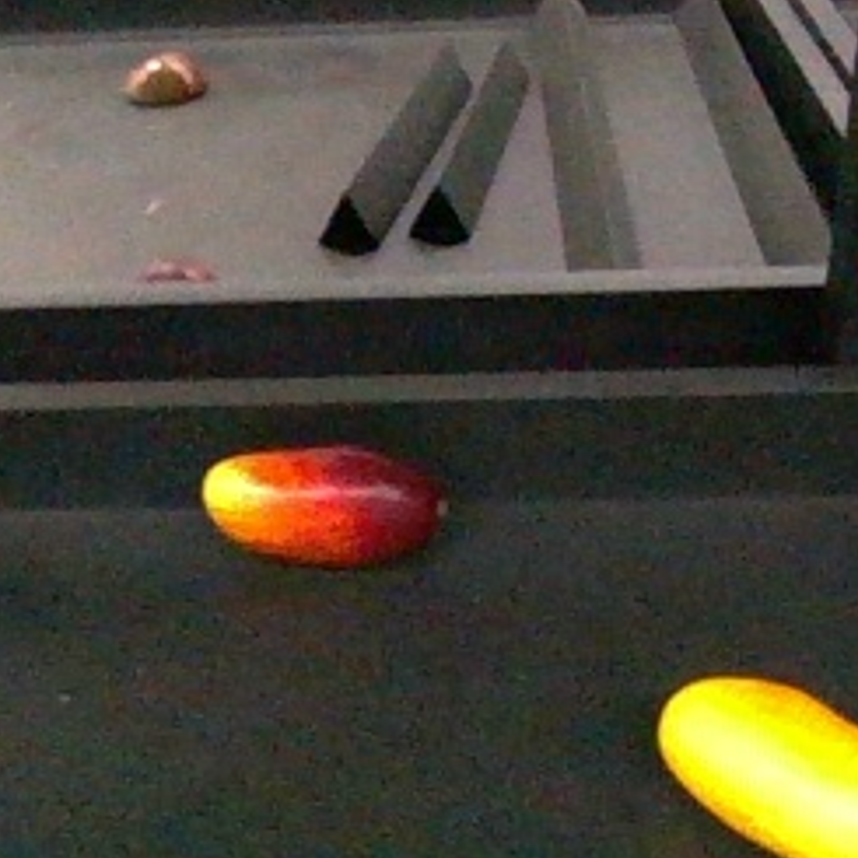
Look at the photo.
the red-and-yellow mango depth from viewpoint:
74 centimeters
the red-and-yellow mango width estimate:
7 centimeters
the red-and-yellow mango estimated length:
13 centimeters
